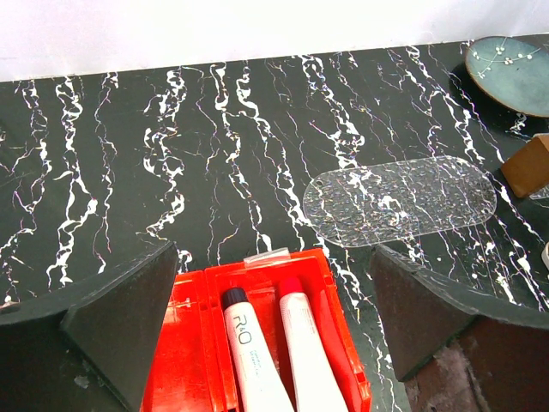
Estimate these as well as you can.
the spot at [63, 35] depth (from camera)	46.5 centimeters
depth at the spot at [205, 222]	42.6 centimeters
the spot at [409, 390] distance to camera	10.6 centimeters
